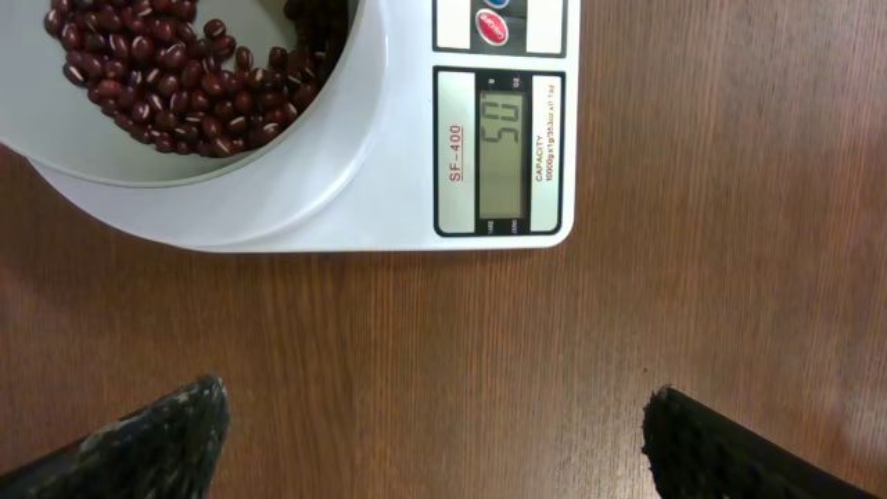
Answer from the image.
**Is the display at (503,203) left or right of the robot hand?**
Right

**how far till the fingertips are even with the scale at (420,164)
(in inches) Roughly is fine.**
Approximately 4 inches

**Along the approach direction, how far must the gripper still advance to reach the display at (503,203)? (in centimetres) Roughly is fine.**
Approximately 11 centimetres

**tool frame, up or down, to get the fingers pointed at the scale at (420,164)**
Up

